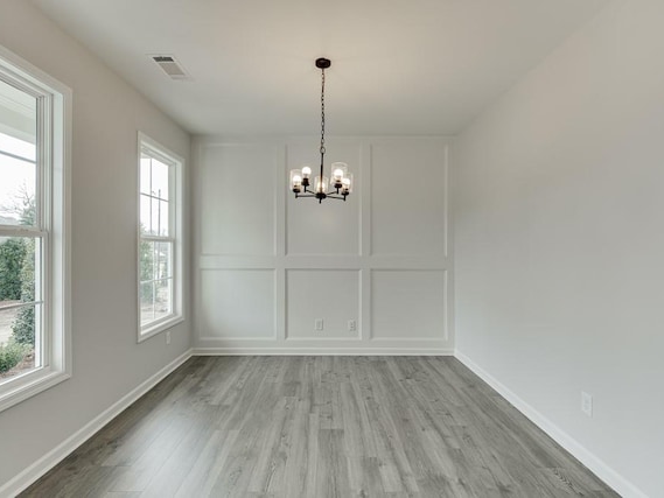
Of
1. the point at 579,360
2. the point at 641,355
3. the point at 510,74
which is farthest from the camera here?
the point at 510,74

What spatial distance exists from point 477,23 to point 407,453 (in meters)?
2.78

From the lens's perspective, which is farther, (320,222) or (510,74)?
(320,222)

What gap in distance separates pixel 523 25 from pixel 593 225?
1335 mm

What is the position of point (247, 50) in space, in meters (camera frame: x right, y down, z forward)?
(-0.61, -1.43, 2.48)

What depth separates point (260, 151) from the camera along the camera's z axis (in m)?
4.37

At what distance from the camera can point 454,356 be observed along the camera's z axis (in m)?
4.36

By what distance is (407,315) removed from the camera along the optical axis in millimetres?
4433

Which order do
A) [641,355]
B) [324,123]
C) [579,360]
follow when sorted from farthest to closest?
[324,123] > [579,360] > [641,355]

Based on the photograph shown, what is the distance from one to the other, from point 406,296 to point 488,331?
1107 millimetres

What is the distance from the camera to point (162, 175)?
3827mm

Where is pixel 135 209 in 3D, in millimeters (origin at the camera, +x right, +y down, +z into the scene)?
(-1768, -356, 3065)

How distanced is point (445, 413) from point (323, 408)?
992 millimetres

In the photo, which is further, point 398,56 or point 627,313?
point 398,56

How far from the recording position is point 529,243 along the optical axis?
2848 millimetres

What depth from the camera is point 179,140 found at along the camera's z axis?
13.1 ft

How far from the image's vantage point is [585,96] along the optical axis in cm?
224

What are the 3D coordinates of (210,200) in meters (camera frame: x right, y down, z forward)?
(-1.54, -0.62, 4.35)

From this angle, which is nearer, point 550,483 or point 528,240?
point 550,483

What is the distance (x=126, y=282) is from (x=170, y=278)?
1.07m

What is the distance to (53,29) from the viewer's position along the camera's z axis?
2.11 meters

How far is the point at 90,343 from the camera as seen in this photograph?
245cm

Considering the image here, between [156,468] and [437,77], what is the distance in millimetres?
3465
